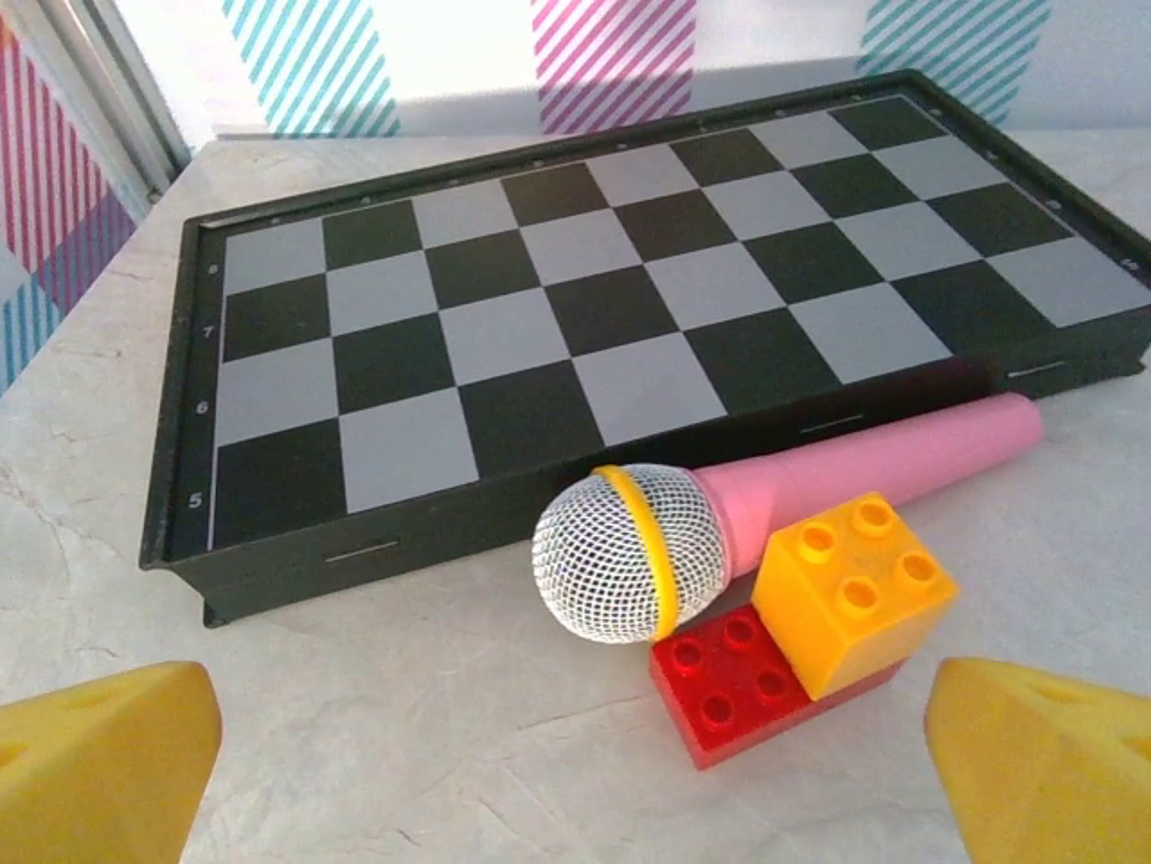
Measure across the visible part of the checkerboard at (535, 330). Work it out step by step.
Real size ~ 34.6 cm
Edge pixels: (179, 417), (1079, 198)
Apparent size = sqrt((1079 - 179)**2 + (417 - 198)**2) = 926 px
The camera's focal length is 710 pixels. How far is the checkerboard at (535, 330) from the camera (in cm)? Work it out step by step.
Distance from the camera = focal length * real size / apparent size = 710 * 34.6 / 926 = 26.5 cm
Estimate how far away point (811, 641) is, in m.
0.17
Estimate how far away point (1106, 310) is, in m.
0.24
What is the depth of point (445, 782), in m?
0.20
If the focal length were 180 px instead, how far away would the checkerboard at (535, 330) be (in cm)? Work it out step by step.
Distance from the camera = focal length * real size / apparent size = 180 * 34.6 / 926 = 6.7 cm
